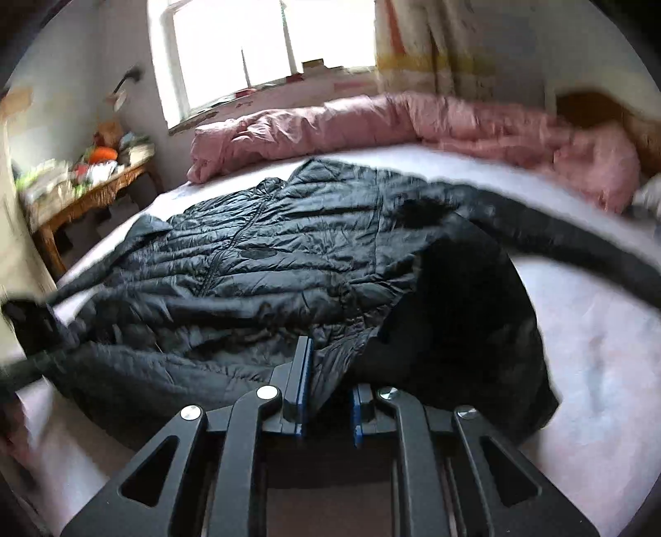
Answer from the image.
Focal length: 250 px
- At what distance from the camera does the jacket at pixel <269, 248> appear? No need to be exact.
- The jacket at pixel <269, 248> sits about 308 mm away.
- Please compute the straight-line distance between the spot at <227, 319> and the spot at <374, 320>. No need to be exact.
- Best guess: 122 mm.
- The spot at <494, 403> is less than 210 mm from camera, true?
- Yes.
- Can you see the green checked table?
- No.
